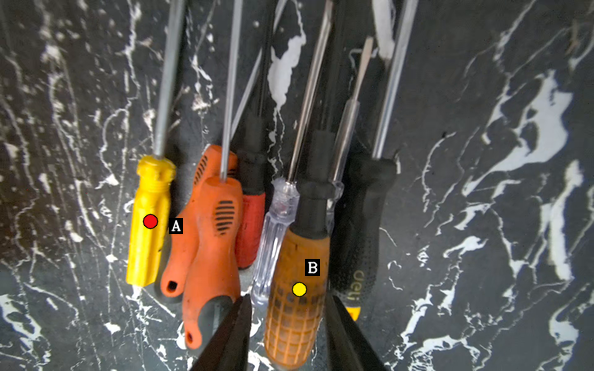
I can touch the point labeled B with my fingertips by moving 0.4 cm to the right, 1.2 cm up and 0.1 cm back.
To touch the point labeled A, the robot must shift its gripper 7.0 cm to the left, 2.7 cm up and 2.3 cm forward.
